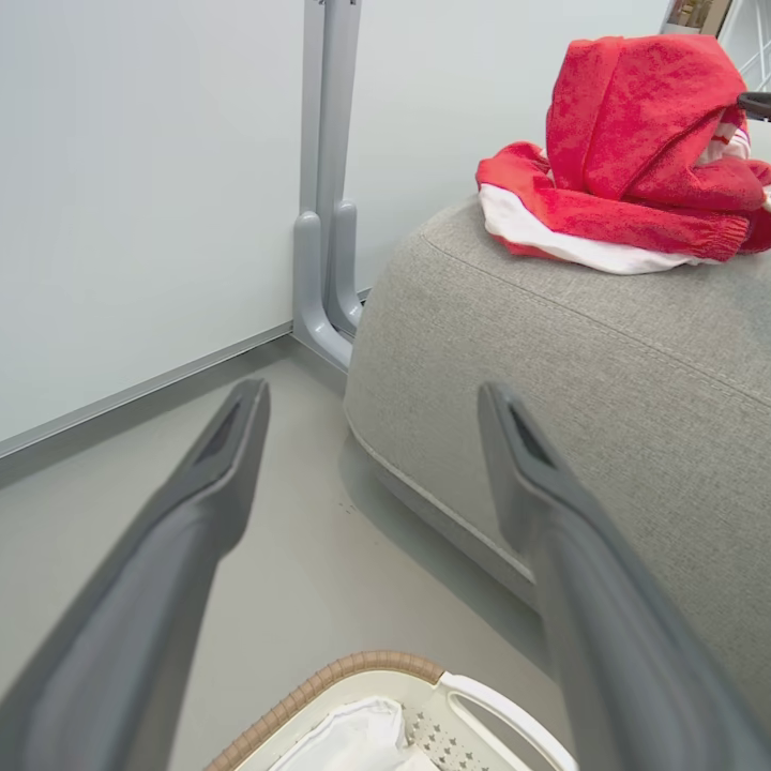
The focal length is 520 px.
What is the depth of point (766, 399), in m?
0.302
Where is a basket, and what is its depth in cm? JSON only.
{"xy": [379, 673], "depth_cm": 35.5}
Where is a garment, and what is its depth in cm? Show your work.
Pixel: (645, 196)
Opposite edges: (478, 171), (748, 141)
Size in pixels = √((748 - 478)² + (171 - 141)²) = 272 px
True size ≈ 18.9 cm
Depth = focal length × true size / size in pixels = 520 × 18.9 / 272 = 36.1 cm
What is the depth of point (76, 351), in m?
0.557
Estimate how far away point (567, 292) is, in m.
0.370
